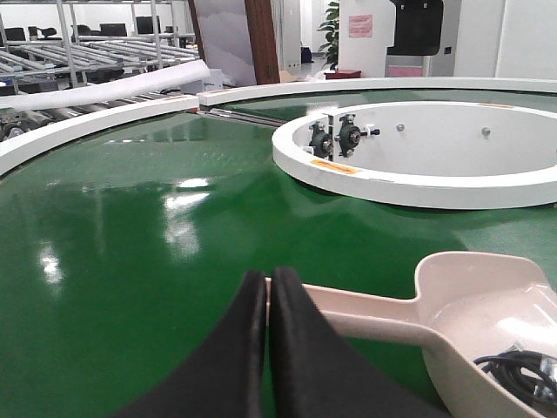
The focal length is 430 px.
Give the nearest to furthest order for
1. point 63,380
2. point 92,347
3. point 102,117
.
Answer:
1. point 63,380
2. point 92,347
3. point 102,117

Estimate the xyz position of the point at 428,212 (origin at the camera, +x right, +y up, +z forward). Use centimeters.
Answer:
(21.3, -2.9, 56.7)

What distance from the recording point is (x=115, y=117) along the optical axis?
3.756 ft

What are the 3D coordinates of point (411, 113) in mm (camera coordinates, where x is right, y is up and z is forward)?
(366, 193, 1091)

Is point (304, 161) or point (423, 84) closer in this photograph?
point (304, 161)

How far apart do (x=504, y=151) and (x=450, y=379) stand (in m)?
0.880

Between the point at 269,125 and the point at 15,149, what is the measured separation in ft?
1.850

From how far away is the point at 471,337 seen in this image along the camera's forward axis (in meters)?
0.347

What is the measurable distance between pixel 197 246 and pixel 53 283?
155mm

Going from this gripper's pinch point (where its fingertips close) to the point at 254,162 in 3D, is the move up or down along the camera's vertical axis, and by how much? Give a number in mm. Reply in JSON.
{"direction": "up", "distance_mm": 82}

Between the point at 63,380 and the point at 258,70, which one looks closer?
the point at 63,380

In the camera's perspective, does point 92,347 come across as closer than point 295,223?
Yes

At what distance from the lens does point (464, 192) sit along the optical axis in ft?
1.817

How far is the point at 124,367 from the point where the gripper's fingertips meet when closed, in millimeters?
266

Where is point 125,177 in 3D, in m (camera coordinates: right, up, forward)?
(-0.247, 0.023, 0.760)

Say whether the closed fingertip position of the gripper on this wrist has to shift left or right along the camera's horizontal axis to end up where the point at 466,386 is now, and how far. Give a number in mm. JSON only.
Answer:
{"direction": "right", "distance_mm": 112}

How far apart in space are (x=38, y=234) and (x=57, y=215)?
60 mm

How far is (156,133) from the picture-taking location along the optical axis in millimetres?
1071

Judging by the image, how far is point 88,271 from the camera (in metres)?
0.472

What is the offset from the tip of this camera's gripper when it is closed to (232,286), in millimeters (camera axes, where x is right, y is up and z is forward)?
(-34, -67, 312)

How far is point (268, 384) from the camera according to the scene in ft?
1.038

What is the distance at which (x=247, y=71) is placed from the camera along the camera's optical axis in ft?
6.646

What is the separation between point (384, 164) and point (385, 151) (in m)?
0.032

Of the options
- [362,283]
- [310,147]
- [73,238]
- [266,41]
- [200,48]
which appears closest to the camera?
[362,283]

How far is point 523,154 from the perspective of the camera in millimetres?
944

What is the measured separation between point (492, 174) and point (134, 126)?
90.6 centimetres

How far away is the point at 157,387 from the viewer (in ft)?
0.211
